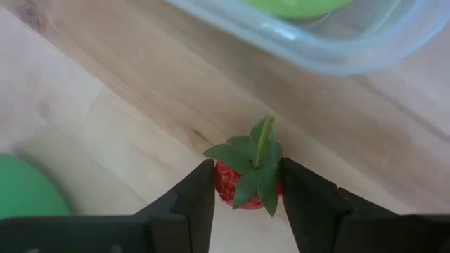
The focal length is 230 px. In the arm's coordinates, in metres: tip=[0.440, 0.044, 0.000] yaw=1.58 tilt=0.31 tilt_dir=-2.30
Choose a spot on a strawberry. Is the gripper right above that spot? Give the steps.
Strawberry: pixel (247, 157)
Spot straight below the gripper: (248, 166)
Gap right in the image: about 0.001 m
Gap up in the image: about 0.006 m
Image right, in the arm's axes = (cos(yaw), sin(yaw)) = (cos(1.58), sin(1.58)) = (-0.009, 1.000)
Image up, in the arm's axes = (-sin(yaw), cos(yaw)) = (-1.000, -0.009)
Move = gap right * image right + gap up * image up = 0.001 * (-0.009, 1.000) + 0.006 * (-1.000, -0.009) = (-0.006, 0.001) m
New position = tip + move = (0.440, 0.044) + (-0.006, 0.001) = (0.434, 0.045) m
Distance to move = sqrt((-0.006)^2 + 0.001^2) = 0.006 m
Lined up (within 0.02 m)? 0.006 < 0.02, so yes
